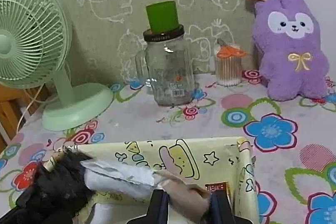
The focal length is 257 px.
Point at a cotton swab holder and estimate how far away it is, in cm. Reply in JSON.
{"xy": [228, 67], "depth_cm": 48.1}
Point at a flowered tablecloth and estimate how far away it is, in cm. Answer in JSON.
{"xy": [315, 148], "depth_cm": 33.0}
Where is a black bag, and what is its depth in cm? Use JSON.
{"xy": [61, 181], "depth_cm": 14.5}
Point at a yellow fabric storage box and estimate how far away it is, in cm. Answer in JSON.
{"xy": [190, 156], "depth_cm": 23.1}
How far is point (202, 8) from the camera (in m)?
0.49
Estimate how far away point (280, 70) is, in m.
0.42
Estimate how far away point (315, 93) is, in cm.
41.7
